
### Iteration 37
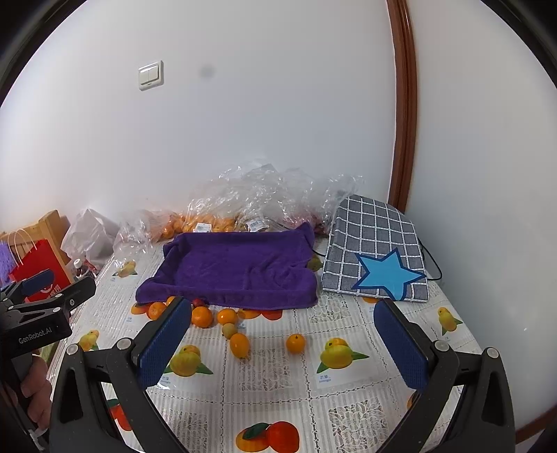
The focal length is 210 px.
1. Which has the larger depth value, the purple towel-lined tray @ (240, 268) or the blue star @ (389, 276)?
the purple towel-lined tray
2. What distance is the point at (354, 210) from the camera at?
56.5 centimetres
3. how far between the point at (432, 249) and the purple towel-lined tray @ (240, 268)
55.5 centimetres
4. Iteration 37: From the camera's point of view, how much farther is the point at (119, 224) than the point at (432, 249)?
14.5 centimetres
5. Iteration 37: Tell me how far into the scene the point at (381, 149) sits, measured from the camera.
63.5 centimetres

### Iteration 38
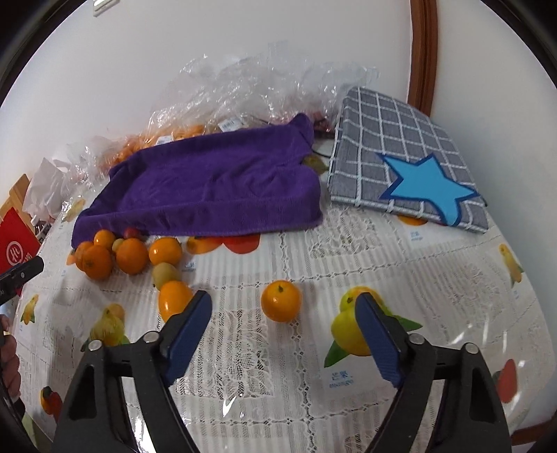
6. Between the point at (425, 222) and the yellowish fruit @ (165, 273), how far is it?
29.1 centimetres
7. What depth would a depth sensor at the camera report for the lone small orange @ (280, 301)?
14.7 centimetres
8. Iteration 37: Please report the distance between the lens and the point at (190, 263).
49.7 centimetres
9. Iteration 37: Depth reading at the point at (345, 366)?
27.7 centimetres
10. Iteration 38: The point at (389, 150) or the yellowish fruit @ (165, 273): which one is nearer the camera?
the yellowish fruit @ (165, 273)
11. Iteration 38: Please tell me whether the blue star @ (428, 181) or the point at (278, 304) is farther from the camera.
the blue star @ (428, 181)
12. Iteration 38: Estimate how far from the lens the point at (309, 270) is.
19.4 centimetres
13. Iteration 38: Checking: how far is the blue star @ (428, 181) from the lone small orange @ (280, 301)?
25.6 centimetres
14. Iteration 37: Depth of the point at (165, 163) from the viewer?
59.6 centimetres
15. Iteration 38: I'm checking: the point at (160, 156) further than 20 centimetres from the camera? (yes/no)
yes
